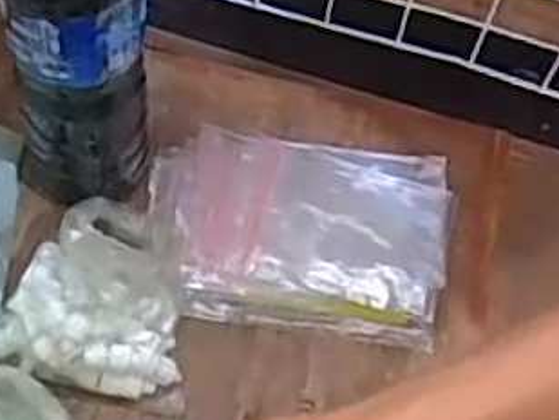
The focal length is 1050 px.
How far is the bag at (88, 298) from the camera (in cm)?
69.6
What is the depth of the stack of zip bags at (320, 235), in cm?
74.8
